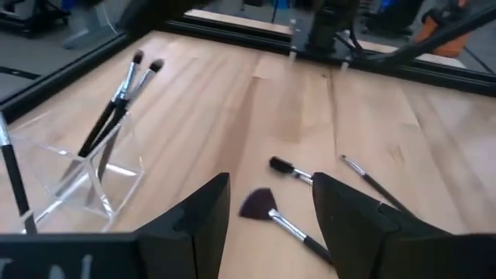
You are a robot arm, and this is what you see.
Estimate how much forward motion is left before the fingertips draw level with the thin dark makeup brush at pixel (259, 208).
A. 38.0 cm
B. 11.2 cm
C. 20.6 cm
B
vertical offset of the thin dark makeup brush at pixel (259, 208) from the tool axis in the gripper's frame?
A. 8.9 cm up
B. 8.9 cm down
B
